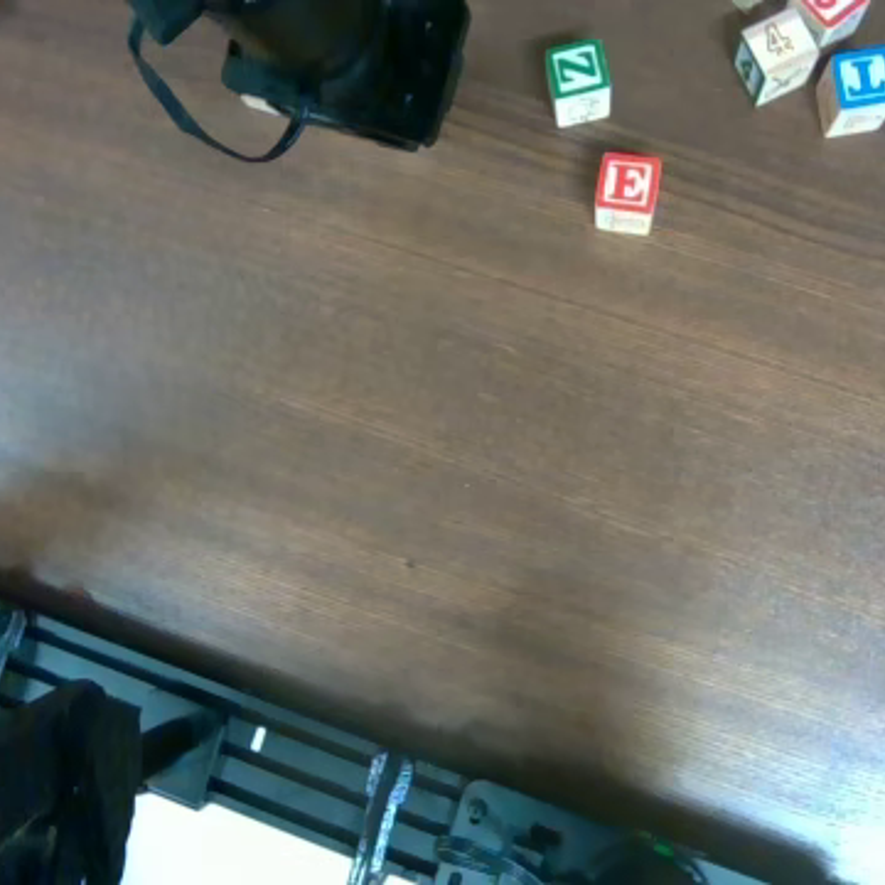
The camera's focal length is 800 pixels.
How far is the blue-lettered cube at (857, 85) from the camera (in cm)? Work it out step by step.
True span ~ 3.9 cm
Edge pixels: (852, 53), (865, 130)
Span in the image = sqrt((865 - 852)**2 + (130 - 53)**2) = 78 px
Distance = focal length * true span / span in the image = 800 * 3.9 / 78 = 40.0 cm
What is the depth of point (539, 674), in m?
0.420
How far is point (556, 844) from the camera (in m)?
0.393
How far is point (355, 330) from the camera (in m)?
0.451
